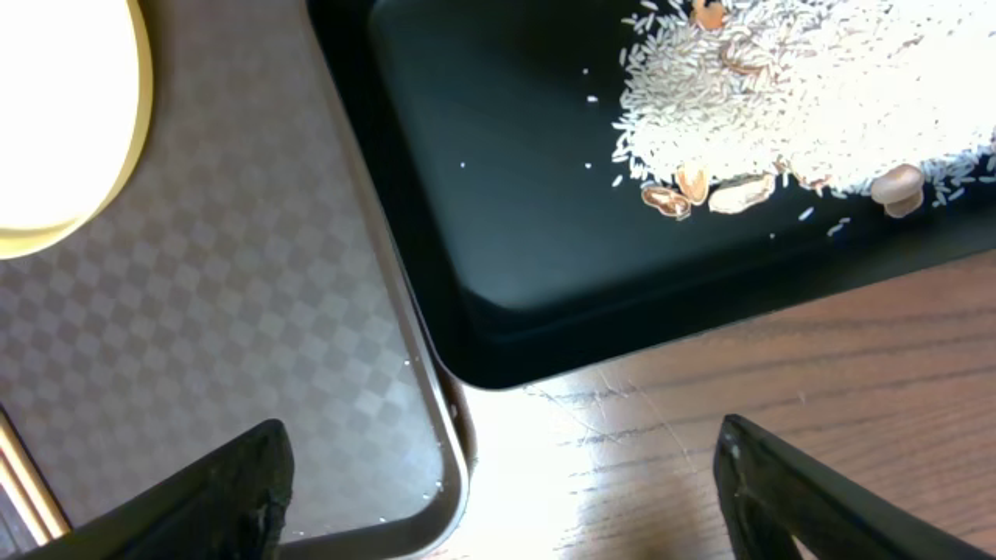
Do you need to move left to be aligned with the black tray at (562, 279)? Return JSON. Answer: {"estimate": false}
How far in the gripper's pointing direction does the black tray lie beyond the fingertips, in inches? Return JSON. Answer: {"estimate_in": 5.6}
